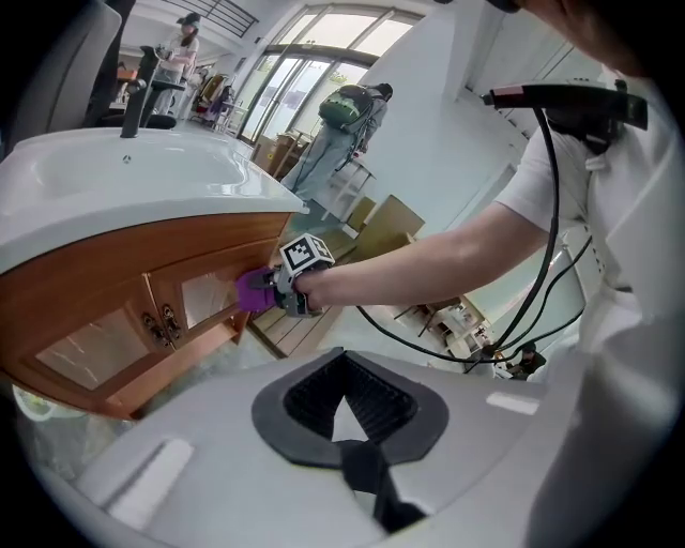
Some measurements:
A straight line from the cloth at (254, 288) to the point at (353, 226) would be 2.3 m long.
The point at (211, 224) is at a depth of 0.2 m.
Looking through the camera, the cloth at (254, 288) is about 0.3 m away.
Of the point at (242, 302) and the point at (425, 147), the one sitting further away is the point at (425, 147).
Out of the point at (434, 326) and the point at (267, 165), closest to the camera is the point at (267, 165).
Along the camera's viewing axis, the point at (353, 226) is 2.5 m out.
